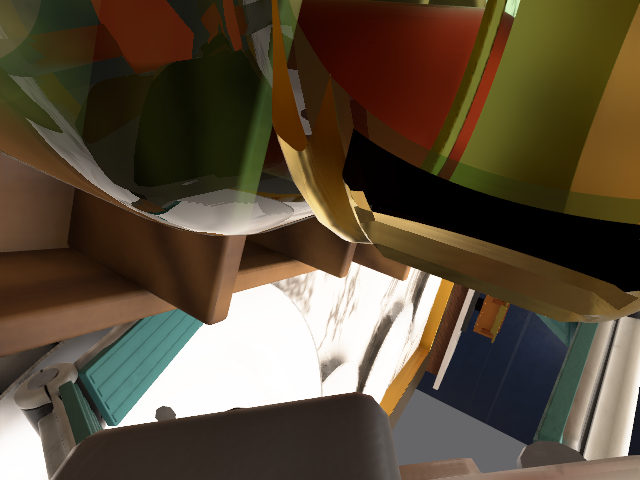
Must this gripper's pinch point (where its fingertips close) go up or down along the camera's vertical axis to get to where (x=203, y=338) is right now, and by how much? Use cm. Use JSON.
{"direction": "down", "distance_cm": 3.9}

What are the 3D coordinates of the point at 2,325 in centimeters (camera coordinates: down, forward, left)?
(1.8, 8.0, 6.7)

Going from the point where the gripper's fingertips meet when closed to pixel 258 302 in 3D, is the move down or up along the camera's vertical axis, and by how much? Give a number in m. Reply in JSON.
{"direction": "down", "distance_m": 0.025}

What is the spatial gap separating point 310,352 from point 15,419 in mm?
193

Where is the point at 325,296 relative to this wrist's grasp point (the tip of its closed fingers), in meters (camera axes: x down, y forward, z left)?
(0.041, 0.198, -0.002)

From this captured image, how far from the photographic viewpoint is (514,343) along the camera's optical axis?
5.115 m

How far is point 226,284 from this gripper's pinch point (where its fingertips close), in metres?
0.078

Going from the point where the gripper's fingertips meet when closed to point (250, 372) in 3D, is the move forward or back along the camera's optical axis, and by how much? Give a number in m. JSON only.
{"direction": "forward", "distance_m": 0.082}

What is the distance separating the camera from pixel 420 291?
33.43 inches

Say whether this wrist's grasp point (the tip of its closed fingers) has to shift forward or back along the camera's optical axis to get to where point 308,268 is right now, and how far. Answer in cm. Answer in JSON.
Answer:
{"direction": "forward", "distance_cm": 3.1}

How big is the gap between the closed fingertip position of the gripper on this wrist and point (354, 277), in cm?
26.2

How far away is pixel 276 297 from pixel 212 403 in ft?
0.243

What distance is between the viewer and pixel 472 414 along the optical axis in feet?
17.759

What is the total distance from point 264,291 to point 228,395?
0.070 m

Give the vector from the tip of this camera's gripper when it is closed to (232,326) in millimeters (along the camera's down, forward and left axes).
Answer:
(36, 48, 55)

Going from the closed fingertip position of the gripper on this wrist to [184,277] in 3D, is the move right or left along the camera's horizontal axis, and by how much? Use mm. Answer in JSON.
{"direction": "left", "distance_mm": 40}

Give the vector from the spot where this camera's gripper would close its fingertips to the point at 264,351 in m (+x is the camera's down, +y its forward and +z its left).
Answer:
(0.060, 0.079, 0.041)

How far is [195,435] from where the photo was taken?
0.112 ft

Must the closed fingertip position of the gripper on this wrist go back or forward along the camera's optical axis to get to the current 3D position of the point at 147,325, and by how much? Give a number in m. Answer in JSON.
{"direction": "back", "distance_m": 0.029}

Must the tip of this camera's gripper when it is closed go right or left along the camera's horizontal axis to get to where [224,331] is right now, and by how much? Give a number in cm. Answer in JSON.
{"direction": "left", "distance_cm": 5.8}
